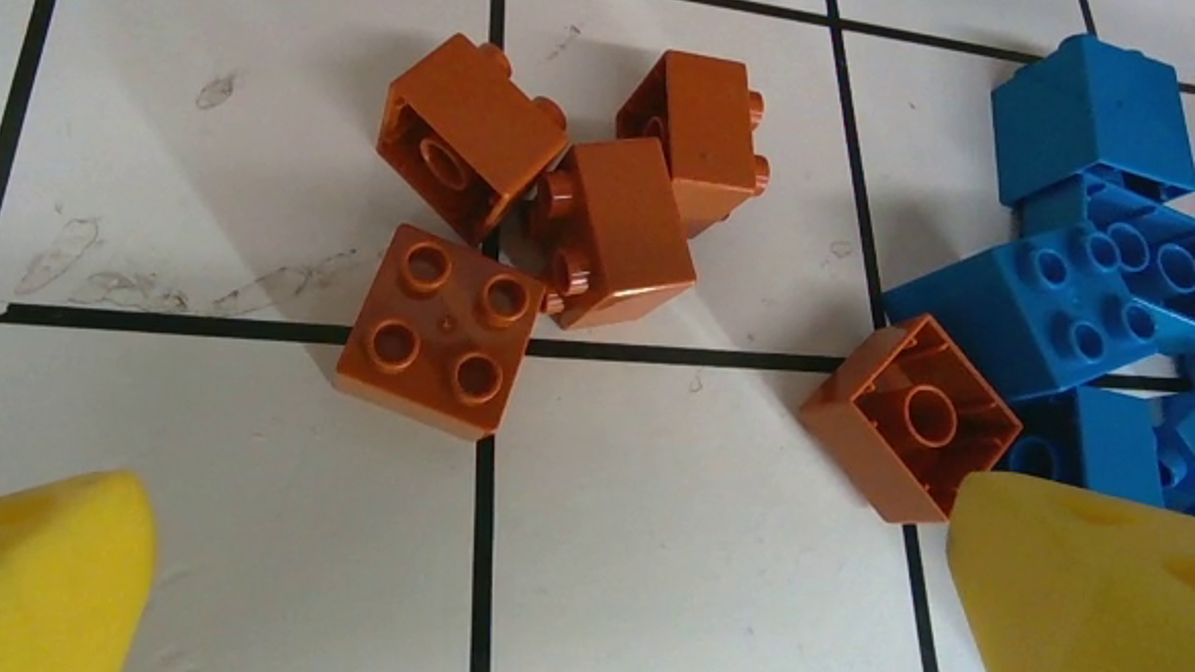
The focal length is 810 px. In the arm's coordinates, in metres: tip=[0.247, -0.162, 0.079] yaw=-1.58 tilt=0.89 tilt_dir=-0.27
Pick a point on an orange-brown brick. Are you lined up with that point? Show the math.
Orange-brown brick: at (693, 103)
Spot straight below the gripper: (436, 526)
Offset right in the picture ~ 0.044 m
Offset up in the picture ~ 0.083 m
Picture right, in the arm's axes = (cos(yaw), sin(yaw)) = (cos(-1.58), sin(-1.58)) = (-0.009, -1.000)
Picture up, in the arm's axes = (-sin(yaw), cos(yaw)) = (1.000, -0.009)
Move = offset right * picture right + offset up * picture up = 0.044 * (-0.009, -1.000) + 0.083 * (1.000, -0.009) = (0.083, -0.045) m
Target = tip + move = (0.247, -0.162) + (0.083, -0.045) = (0.330, -0.207) m
Length of the move = sqrt(0.083**2 + (-0.045)**2) = 0.094 m
Lined up (within 0.02 m)? 0.094 >= 0.02, so no
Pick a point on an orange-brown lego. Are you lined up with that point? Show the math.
Orange-brown lego: at (462, 133)
Spot straight below the gripper: (436, 526)
Offset right in the picture ~ -0.005 m (measured parallel to the ground, though from here the point appears right of the landing spot)
Offset up in the picture ~ 0.069 m
Picture right, in the arm's axes = (cos(yaw), sin(yaw)) = (cos(-1.58), sin(-1.58)) = (-0.009, -1.000)
Picture up, in the arm's axes = (-sin(yaw), cos(yaw)) = (1.000, -0.009)
Move = offset right * picture right + offset up * picture up = -0.005 * (-0.009, -1.000) + 0.069 * (1.000, -0.009) = (0.069, 0.004) m
Target = tip + move = (0.247, -0.162) + (0.069, 0.004) = (0.316, -0.158) m
Length of the move = sqrt(0.069**2 + 0.004**2) = 0.069 m
Lined up (within 0.02 m)? 0.069 >= 0.02, so no
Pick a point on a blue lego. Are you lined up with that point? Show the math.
Blue lego: at (1093, 111)
Spot straight below the gripper: (436, 526)
Offset right in the picture ~ 0.157 m
Offset up in the picture ~ 0.099 m
Picture right, in the arm's axes = (cos(yaw), sin(yaw)) = (cos(-1.58), sin(-1.58)) = (-0.009, -1.000)
Picture up, in the arm's axes = (-sin(yaw), cos(yaw)) = (1.000, -0.009)
Move = offset right * picture right + offset up * picture up = 0.157 * (-0.009, -1.000) + 0.099 * (1.000, -0.009) = (0.098, -0.158) m
Target = tip + move = (0.247, -0.162) + (0.098, -0.158) = (0.345, -0.320) m
Length of the move = sqrt(0.098**2 + (-0.158)**2) = 0.186 m
Lined up (within 0.02 m)? 0.186 >= 0.02, so no
